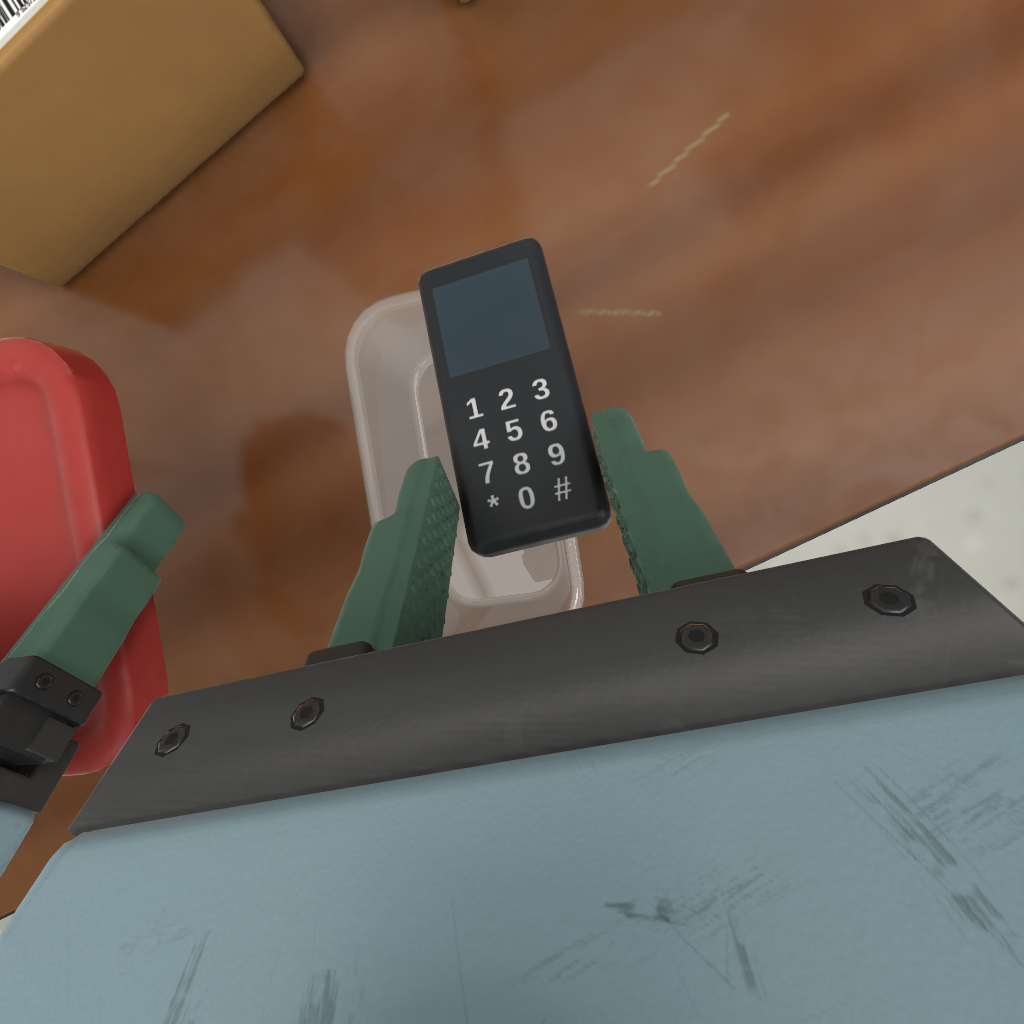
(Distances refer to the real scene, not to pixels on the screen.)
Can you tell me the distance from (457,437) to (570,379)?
0.133 feet

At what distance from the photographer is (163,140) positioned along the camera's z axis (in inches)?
10.51

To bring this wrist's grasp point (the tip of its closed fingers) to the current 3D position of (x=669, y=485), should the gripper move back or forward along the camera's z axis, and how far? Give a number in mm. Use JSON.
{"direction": "back", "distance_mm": 48}

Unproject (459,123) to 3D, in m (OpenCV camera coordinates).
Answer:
(-0.028, -0.209, 0.268)

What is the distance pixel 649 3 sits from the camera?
0.25m

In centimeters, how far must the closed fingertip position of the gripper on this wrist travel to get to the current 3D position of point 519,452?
0.5

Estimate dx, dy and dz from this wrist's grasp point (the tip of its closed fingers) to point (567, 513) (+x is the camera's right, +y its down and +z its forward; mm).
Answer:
(14, 16, -3)

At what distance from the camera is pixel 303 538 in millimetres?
294

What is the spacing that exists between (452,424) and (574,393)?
40mm

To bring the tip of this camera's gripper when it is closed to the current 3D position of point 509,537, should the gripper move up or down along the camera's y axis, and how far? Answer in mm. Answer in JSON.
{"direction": "down", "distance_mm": 23}

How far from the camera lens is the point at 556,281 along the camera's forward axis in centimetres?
26.5

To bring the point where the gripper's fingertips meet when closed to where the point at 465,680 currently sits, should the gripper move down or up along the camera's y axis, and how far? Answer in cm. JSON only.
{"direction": "down", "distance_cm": 3.6}

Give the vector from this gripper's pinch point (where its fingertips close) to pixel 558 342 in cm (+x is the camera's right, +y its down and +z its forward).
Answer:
(1.2, -4.0, 0.8)

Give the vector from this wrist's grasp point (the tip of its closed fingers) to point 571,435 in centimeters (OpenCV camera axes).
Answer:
(1.5, -0.8, 0.1)

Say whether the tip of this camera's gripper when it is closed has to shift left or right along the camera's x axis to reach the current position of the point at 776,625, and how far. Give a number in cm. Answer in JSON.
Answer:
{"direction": "right", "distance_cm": 2.7}

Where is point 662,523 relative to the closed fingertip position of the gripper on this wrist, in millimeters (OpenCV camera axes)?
(26, 17, -58)

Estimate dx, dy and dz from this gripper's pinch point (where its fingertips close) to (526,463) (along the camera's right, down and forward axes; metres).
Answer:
(0.002, 0.000, 0.002)

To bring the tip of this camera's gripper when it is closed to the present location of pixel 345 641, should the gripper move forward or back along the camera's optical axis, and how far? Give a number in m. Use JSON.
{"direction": "back", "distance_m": 0.058}

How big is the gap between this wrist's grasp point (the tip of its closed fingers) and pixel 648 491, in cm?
5.6

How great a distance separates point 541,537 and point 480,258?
0.325 ft
